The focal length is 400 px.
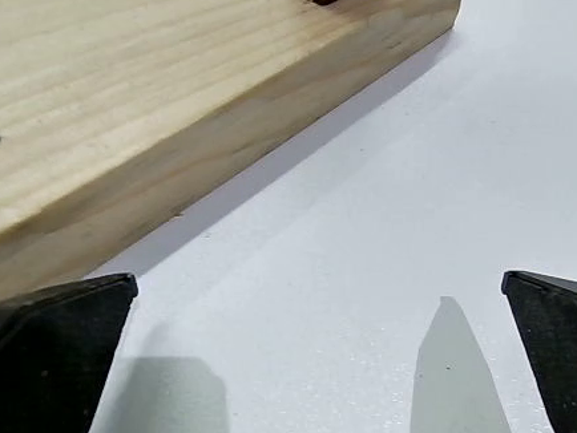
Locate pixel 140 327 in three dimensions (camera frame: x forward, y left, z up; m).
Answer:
(0.109, 0.040, -0.030)

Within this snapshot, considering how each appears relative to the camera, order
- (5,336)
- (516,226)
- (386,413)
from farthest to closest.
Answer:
(516,226)
(386,413)
(5,336)

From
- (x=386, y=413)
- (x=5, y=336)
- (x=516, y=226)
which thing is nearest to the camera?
(x=5, y=336)

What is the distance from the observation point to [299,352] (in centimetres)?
10.5

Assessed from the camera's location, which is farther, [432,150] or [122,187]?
[432,150]

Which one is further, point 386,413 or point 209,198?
point 209,198

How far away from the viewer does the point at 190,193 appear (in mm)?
130

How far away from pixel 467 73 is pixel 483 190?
6.2 cm

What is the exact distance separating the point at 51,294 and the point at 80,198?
1.23 inches

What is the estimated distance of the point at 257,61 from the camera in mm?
131

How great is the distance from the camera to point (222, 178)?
0.138 metres

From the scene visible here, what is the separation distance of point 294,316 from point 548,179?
10.3cm

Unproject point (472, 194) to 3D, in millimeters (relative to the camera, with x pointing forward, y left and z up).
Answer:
(136, -63, 7)

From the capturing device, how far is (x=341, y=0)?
0.154 meters

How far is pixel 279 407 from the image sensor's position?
0.098 meters

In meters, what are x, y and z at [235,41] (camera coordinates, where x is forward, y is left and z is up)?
(0.136, 0.016, 0.054)

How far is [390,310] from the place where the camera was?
112 mm

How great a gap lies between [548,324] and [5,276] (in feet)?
0.394

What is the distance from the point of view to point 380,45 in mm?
162

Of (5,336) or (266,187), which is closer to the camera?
(5,336)

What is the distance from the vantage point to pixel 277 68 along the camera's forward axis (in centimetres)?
13.0
